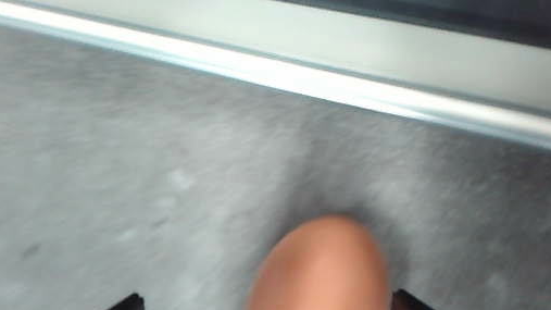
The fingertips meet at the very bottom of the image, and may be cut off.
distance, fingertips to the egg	28 mm
